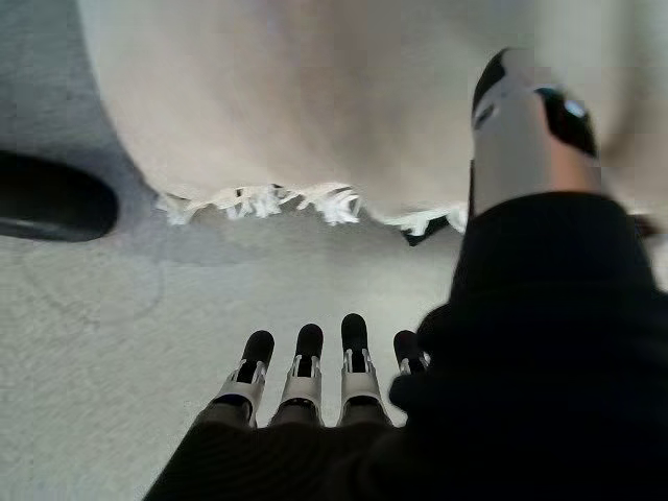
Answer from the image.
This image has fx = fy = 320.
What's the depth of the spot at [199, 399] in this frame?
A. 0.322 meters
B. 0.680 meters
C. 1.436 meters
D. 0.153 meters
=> A
